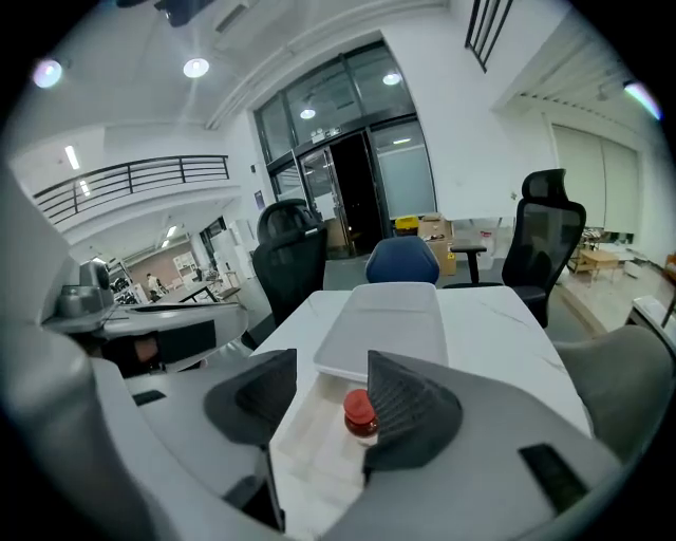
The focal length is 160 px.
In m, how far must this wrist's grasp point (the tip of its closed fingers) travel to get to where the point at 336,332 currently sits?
0.18

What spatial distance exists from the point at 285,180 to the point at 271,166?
1.640 feet

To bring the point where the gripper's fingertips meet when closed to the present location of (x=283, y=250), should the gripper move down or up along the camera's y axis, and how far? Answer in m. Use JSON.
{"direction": "up", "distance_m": 0.137}

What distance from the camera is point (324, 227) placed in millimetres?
820

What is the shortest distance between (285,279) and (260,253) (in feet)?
0.56

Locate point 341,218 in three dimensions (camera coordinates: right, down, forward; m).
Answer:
(0.140, -1.155, 3.223)

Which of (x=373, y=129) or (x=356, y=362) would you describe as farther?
(x=373, y=129)

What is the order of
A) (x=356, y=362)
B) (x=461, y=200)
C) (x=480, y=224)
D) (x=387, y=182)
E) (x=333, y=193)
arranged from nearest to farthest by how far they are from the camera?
(x=356, y=362) < (x=480, y=224) < (x=461, y=200) < (x=387, y=182) < (x=333, y=193)

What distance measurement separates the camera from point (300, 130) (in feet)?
9.17

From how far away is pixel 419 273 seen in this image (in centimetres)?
83.4

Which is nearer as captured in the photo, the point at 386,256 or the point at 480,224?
the point at 386,256

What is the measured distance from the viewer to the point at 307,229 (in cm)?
61.9

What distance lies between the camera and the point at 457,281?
1712mm

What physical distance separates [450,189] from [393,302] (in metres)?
2.81

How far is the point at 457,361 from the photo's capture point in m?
0.23

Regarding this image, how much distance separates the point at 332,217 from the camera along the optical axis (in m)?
3.33

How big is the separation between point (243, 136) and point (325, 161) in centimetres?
240.5

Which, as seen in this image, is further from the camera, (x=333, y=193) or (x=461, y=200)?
(x=333, y=193)

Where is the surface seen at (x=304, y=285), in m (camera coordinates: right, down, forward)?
(-0.150, 0.062, 0.777)

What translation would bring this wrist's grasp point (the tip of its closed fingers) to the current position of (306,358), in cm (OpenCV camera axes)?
(-5.8, 14.4, 23.3)

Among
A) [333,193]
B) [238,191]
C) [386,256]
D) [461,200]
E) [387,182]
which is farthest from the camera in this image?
[238,191]

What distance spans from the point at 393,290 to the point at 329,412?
274mm

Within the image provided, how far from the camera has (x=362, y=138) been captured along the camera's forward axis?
238.1 centimetres

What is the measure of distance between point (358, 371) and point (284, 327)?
0.33m

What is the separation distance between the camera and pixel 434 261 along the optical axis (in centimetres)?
80.3

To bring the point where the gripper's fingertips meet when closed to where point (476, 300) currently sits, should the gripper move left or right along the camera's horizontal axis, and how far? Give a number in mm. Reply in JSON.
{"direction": "right", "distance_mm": 390}

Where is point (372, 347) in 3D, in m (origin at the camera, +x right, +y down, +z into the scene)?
(0.058, 0.114, 0.230)
